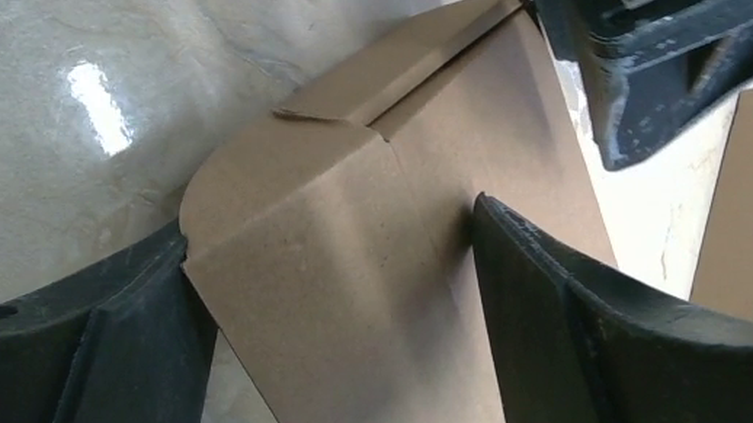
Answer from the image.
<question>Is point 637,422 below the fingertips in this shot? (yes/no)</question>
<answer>Yes.</answer>
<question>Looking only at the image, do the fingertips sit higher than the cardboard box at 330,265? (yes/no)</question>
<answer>Yes.</answer>
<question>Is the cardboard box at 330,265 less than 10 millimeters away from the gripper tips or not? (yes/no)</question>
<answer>No.</answer>
